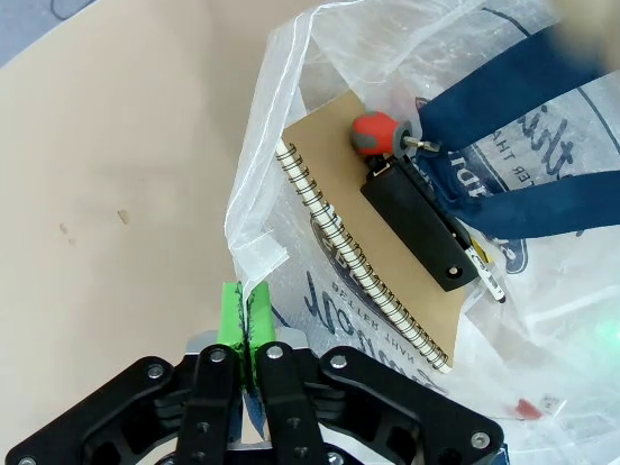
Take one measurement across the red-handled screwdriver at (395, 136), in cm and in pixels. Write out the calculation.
Physical size ≈ 2.2 cm
Opposite edges: (395, 155), (396, 121)
Size in pixels = √((396 − 395)² + (155 − 121)²) = 34 px
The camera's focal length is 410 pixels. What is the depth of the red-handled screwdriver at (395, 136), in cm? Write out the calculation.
Depth = focal length × physical size ÷ size in pixels = 410 × 2.2 ÷ 34 = 26.5 cm
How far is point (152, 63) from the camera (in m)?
0.336
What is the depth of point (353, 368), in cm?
9.9
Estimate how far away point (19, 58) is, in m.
0.325
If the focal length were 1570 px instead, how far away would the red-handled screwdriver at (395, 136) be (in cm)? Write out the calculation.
Depth = focal length × physical size ÷ size in pixels = 1570 × 2.2 ÷ 34 = 101.6 cm
